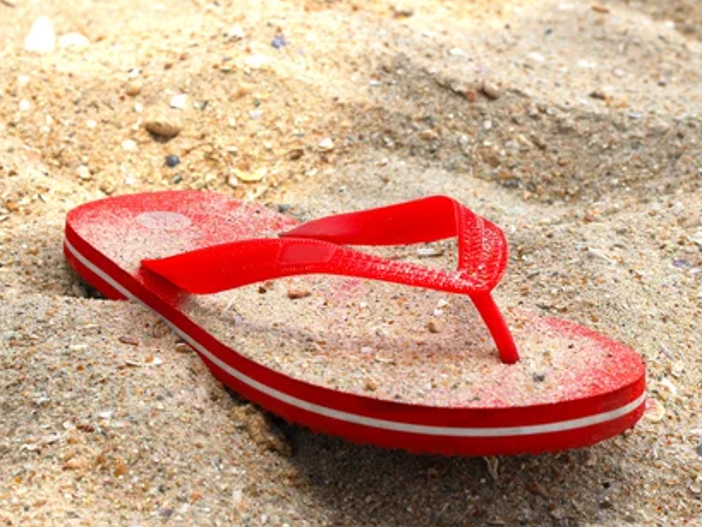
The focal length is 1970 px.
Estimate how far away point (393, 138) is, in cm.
94.5
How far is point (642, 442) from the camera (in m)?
0.72
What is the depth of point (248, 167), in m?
0.93
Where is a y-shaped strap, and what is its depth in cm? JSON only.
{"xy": [359, 265], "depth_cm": 71.5}
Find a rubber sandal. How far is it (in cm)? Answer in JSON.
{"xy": [363, 320], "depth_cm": 74.0}
